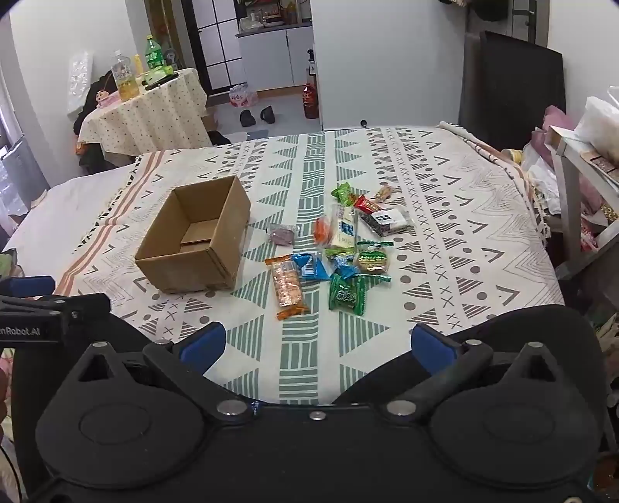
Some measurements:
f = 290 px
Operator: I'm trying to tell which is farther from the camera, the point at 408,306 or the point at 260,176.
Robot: The point at 260,176
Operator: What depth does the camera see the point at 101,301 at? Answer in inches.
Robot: 6.2 inches
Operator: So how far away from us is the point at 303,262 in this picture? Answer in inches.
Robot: 18.2 inches
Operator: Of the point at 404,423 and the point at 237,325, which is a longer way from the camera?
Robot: The point at 237,325
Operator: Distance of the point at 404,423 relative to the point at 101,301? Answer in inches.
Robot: 7.9 inches
